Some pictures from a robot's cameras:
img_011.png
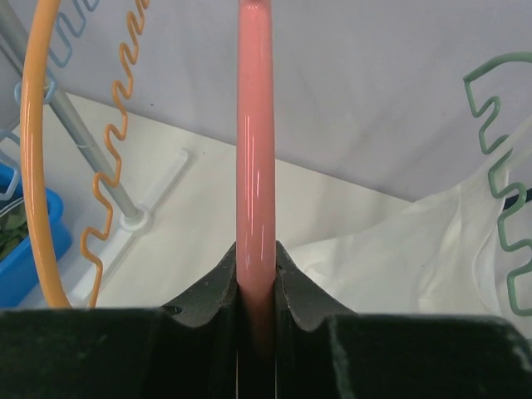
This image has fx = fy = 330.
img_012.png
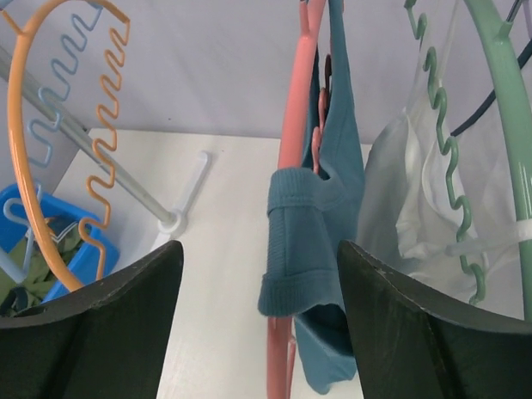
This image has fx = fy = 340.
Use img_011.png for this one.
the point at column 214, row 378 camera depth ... 61 millimeters.
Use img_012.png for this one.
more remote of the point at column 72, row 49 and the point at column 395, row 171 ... The point at column 72, row 49.
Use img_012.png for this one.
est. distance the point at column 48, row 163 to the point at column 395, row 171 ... 902 millimeters.
